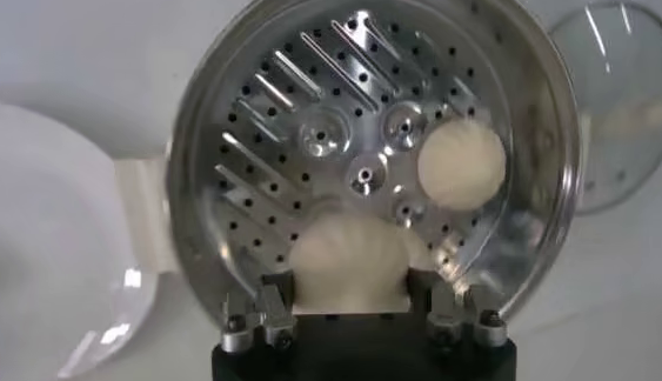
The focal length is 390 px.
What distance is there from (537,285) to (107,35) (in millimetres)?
472

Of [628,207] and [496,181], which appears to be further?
[628,207]

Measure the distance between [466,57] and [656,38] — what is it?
0.38 metres

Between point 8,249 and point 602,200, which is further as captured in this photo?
point 602,200

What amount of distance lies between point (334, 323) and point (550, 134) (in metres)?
0.24

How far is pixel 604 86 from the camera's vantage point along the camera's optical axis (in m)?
0.51

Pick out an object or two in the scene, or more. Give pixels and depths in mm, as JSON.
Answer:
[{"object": "round shiny steel steamer pot", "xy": [550, 138], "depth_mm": 302}]

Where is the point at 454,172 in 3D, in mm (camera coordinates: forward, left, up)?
(299, -96, 14)

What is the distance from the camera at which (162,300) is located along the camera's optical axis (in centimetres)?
48.1

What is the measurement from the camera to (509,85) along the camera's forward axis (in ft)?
1.06

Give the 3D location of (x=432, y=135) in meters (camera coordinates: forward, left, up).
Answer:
(0.325, -0.085, 0.046)

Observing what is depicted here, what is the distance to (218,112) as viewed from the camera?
29.9cm

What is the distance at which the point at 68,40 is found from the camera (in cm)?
39.6

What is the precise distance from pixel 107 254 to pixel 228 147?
24.7 centimetres

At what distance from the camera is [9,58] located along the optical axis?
38.9 centimetres

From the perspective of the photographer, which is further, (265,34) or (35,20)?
(35,20)

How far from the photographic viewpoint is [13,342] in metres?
0.45

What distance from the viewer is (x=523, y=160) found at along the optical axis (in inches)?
13.18
